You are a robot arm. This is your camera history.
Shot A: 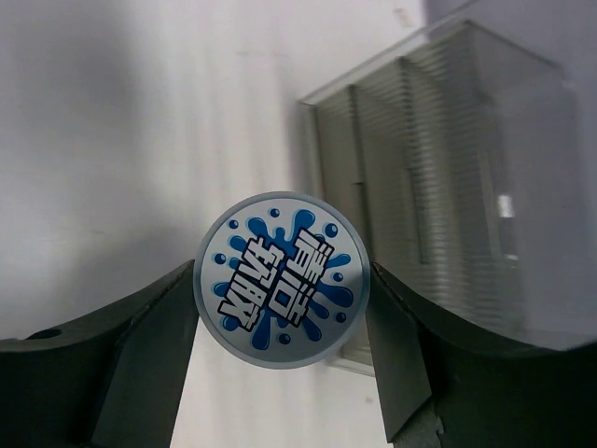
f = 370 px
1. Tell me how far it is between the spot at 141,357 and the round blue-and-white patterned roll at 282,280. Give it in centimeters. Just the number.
5.1
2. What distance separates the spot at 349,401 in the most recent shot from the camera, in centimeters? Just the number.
34.8
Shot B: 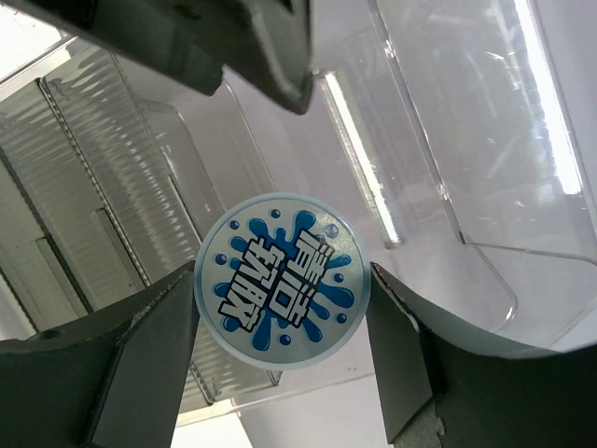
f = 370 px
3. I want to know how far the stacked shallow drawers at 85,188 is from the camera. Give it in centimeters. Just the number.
23.4
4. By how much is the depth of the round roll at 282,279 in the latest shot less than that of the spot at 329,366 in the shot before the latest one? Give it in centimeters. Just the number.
21.0
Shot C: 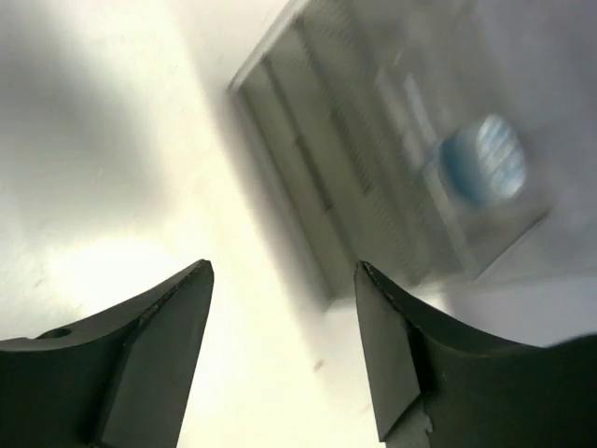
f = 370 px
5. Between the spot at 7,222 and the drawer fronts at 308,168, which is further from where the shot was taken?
drawer fronts at 308,168
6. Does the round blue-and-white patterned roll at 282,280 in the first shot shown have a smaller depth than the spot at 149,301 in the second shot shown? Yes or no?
No.
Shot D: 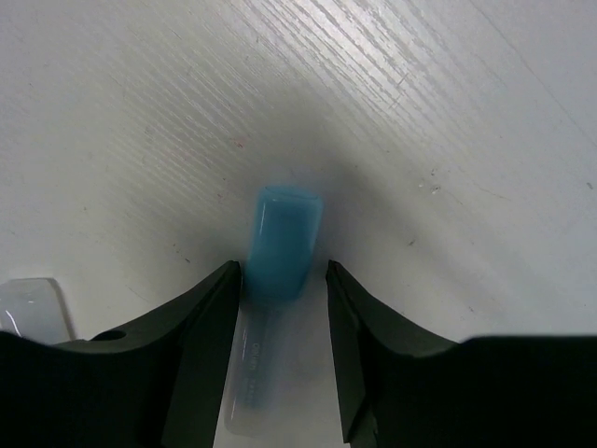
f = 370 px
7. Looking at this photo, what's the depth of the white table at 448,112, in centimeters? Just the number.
12.9
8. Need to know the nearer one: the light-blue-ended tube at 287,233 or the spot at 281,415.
light-blue-ended tube at 287,233
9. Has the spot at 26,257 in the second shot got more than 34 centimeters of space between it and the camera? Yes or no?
No.
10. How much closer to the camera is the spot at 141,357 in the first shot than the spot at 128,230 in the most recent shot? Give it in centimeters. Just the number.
5.9
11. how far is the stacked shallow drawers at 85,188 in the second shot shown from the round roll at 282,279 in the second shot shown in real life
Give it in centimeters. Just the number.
17.5
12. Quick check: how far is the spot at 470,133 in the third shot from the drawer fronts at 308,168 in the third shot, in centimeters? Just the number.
13.5
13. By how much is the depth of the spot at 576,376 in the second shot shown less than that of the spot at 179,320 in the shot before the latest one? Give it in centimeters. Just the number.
7.2
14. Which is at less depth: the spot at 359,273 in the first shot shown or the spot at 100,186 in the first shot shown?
spot at 359,273 in the first shot shown
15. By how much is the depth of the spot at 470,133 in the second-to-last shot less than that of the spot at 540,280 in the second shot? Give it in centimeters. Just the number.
11.5
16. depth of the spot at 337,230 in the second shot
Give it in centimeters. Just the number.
12.9
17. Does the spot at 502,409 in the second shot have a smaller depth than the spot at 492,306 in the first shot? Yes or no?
Yes.
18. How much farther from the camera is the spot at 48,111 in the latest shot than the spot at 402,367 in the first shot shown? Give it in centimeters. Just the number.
4.0
